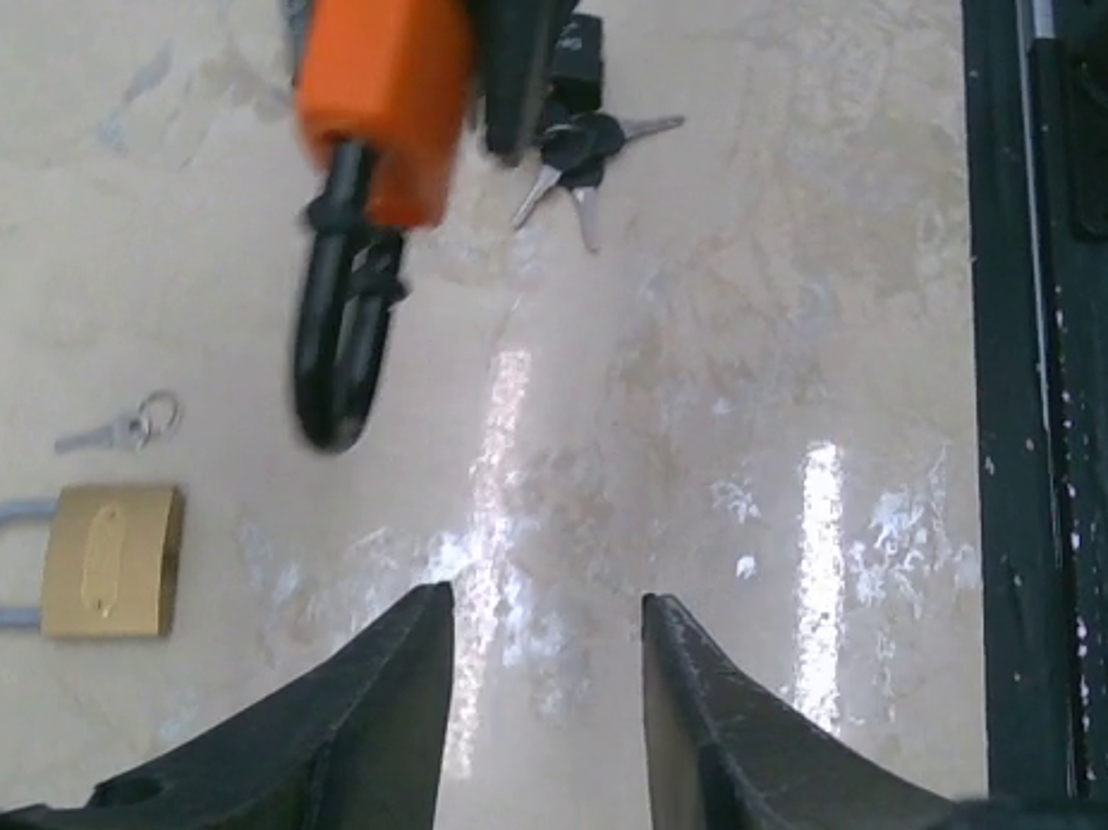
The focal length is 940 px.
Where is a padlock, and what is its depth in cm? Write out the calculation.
Pixel: (111, 556)
Opposite edges: (61, 493), (61, 637)
Size in the image = 637 - 493 = 144 px
Actual size ≈ 6.3 cm
Depth = focal length × actual size / size in the image = 940 × 6.3 / 144 = 41.1 cm
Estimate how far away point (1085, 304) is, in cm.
46.3
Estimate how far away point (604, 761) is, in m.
0.391
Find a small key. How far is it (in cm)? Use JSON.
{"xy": [568, 144], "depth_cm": 47.1}
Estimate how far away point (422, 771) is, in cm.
11.8
